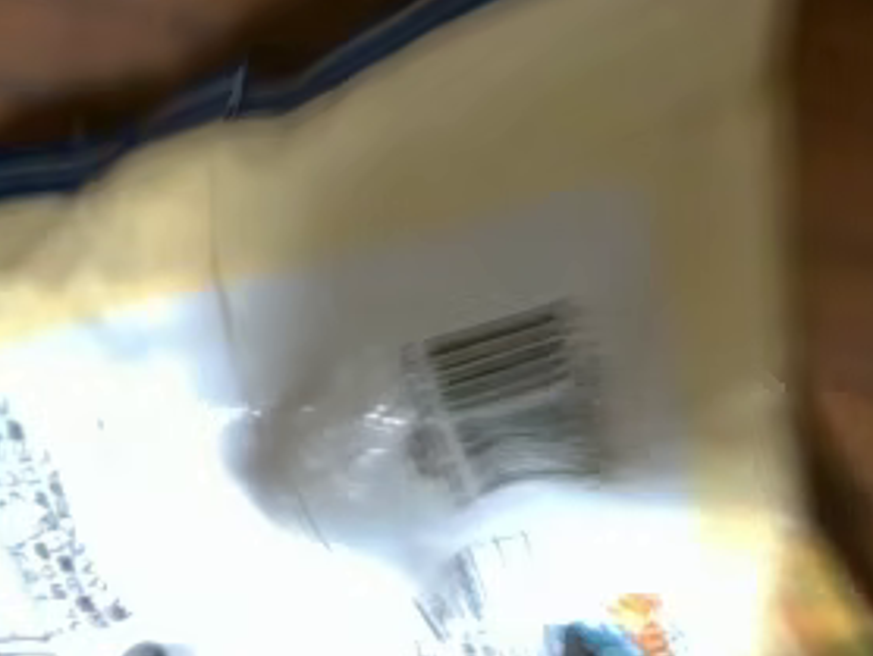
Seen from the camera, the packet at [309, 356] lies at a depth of fourteen centimetres.
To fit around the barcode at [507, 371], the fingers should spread two centimetres.
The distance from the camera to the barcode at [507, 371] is fourteen centimetres.
